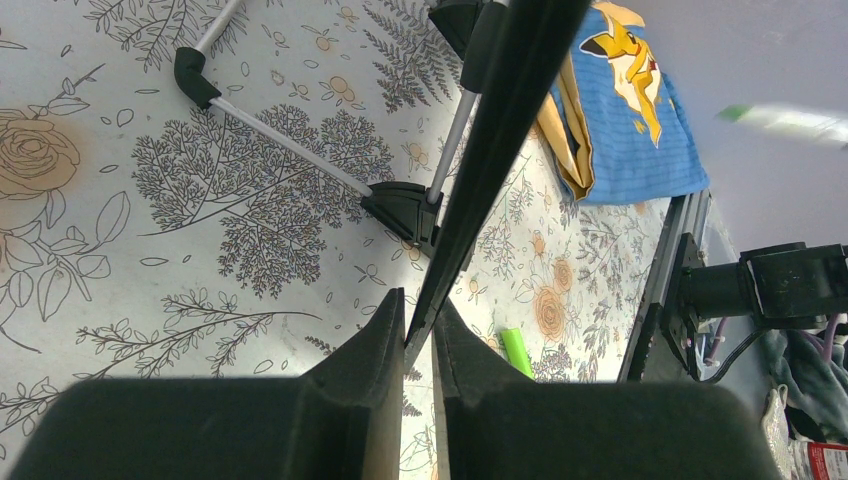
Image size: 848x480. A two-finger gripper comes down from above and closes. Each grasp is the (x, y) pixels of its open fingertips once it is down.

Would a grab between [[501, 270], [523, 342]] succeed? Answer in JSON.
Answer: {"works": false, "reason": "slips"}

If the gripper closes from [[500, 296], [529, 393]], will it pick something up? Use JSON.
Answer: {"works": true}

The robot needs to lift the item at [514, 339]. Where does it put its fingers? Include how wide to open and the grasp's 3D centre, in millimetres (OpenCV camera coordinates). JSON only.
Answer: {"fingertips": [[501, 309], [523, 383]], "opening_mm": 52, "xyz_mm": [58, 69, 289]}

